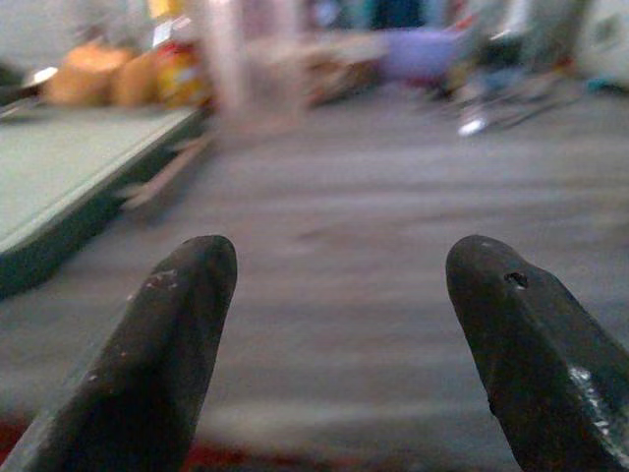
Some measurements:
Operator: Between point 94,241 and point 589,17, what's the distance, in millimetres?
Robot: 610 mm
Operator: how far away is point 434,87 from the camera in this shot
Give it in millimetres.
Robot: 520 mm
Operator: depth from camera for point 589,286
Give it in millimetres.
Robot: 189 mm
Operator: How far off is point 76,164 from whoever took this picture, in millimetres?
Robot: 288 mm
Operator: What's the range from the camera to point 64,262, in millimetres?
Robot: 223 mm
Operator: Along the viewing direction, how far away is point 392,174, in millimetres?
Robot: 308 mm
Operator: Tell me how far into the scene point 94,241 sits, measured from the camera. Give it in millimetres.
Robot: 242 mm
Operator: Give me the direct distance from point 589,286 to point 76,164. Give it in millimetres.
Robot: 327 mm
